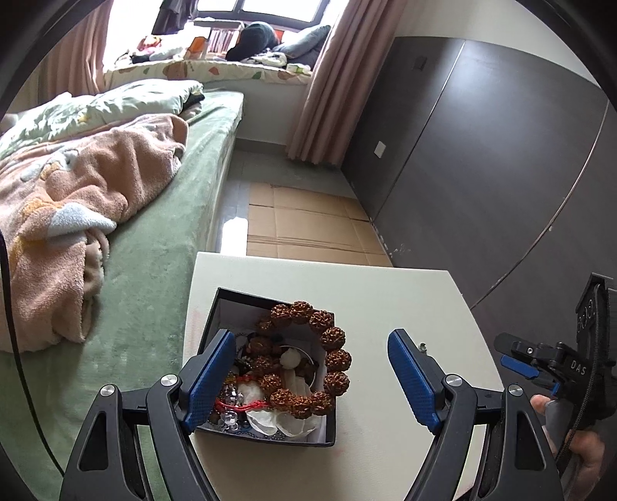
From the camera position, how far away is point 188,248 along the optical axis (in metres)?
0.28

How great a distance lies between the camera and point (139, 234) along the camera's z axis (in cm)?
25.9

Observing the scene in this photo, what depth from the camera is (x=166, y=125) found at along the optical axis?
38.7 cm

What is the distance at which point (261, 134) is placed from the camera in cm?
145.2

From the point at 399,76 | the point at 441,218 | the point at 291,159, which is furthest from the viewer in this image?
the point at 291,159

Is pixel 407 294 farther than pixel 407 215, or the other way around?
pixel 407 215

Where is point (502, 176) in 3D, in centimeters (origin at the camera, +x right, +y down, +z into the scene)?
(62.5, -29.9, 53.9)

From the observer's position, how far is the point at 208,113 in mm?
678

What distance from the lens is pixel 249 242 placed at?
945 mm

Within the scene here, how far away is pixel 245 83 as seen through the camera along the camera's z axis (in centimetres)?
113.0

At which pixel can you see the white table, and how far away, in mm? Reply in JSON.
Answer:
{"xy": [385, 285], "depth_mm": 338}

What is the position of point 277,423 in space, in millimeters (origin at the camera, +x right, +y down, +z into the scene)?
(-25, 120, 154)

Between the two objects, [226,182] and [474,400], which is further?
[226,182]

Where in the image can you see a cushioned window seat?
[216, 69]

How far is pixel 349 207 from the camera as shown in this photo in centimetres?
136.3

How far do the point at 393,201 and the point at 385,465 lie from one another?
1.15 m

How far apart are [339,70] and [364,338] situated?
1.51 m

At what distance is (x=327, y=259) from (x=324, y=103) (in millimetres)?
997

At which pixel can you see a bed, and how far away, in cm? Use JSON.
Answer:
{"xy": [162, 239], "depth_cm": 26.9}

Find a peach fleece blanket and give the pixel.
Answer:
(77, 200)

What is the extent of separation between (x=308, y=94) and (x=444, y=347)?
1.48 meters
